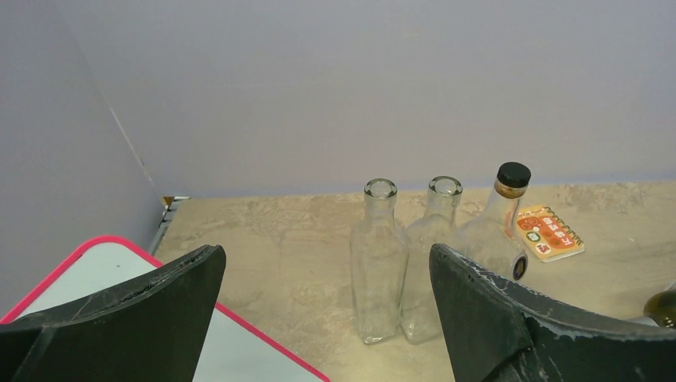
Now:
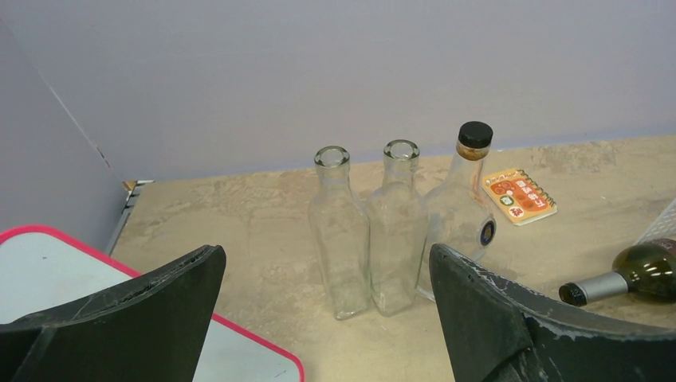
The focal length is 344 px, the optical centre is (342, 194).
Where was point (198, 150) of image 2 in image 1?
[235, 171]
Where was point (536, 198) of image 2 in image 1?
[563, 236]
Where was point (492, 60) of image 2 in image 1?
[522, 101]
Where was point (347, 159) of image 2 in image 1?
[394, 192]
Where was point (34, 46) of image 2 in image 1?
[104, 72]
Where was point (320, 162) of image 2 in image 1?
[369, 192]
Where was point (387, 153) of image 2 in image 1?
[432, 187]
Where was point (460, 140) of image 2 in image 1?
[499, 179]
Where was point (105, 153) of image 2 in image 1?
[149, 170]
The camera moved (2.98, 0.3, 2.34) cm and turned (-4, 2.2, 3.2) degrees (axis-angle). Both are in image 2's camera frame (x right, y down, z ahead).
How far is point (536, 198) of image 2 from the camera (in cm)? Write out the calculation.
Match in image 1: (563, 236)
Lens distortion: small
Corrected for the turn = (563, 236) rotated by (4, -2.2, -3.2) degrees = (545, 199)
Parallax in x = 545 − 536 = 9 px, too small to triangulate
Estimated depth ≈ 55.9 cm
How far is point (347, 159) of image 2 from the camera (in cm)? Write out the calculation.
Match in image 1: (394, 192)
Lens distortion: small
Corrected for the turn = (394, 192) rotated by (4, -2.2, -3.2) degrees = (380, 165)
Parallax in x = 380 − 347 = 33 px
Pixels from centre = 380 − 342 = 38 px
Depth = (focal length × move right − pixels from centre × move ahead) ÷ parallax = (344 × 2.98 − 38 × 2.34) ÷ 33 = (1025.12 − 88.92) ÷ 33 = 936.2 ÷ 33 = 28.4 cm
